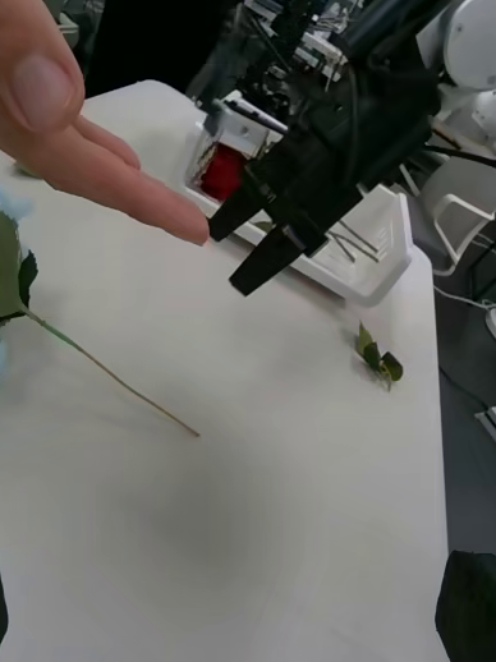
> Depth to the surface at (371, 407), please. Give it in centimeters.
Roughly 64.4 cm.
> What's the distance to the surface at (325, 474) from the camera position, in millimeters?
The surface at (325, 474) sits about 527 mm away.
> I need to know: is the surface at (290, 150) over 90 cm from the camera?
Nope.
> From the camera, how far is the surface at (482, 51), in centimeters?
It's about 34.6 cm away.
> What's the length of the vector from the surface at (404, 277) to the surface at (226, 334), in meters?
Looks like 0.506 m.
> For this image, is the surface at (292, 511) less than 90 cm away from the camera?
Yep.
